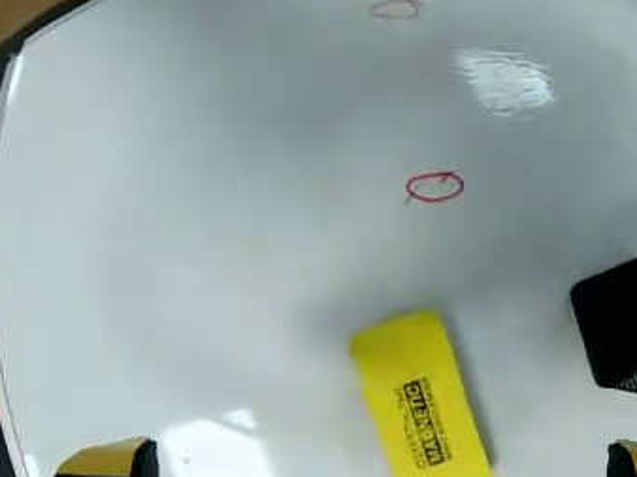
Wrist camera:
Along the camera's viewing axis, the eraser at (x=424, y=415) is 17.7 cm out.
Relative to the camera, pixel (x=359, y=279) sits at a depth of 22.2 cm.
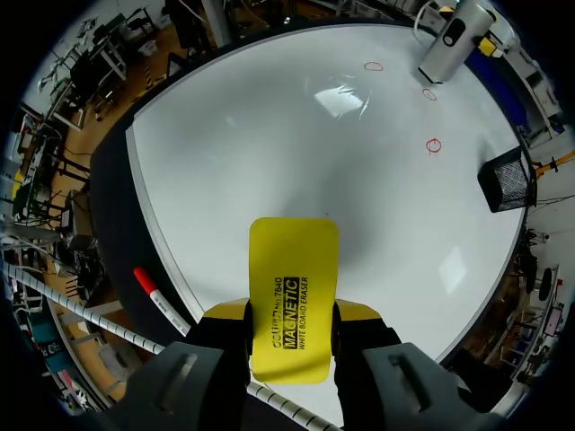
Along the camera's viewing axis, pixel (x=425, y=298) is 16.8 cm out.
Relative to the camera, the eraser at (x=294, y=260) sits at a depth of 9.4 cm.
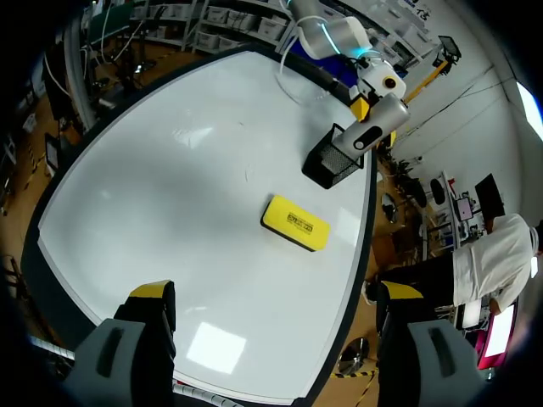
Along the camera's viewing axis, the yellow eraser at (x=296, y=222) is 27.4 cm out.
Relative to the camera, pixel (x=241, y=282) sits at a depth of 23.3 cm.
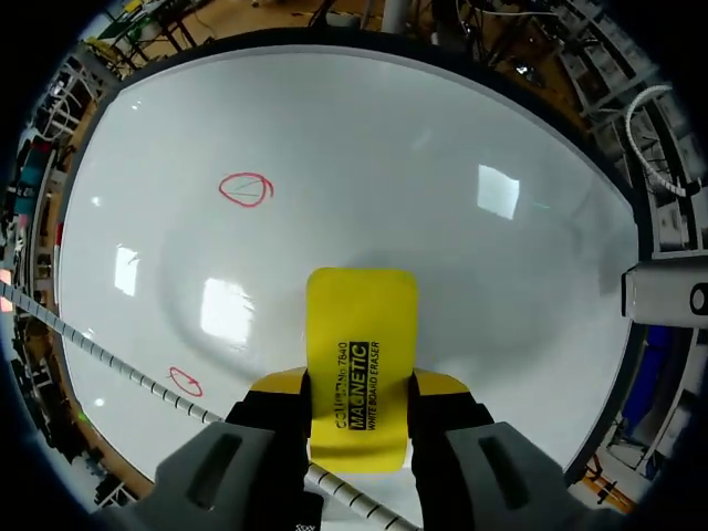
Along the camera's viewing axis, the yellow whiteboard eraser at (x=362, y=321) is 9.1 cm out.
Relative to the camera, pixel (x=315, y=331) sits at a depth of 9.0 cm.
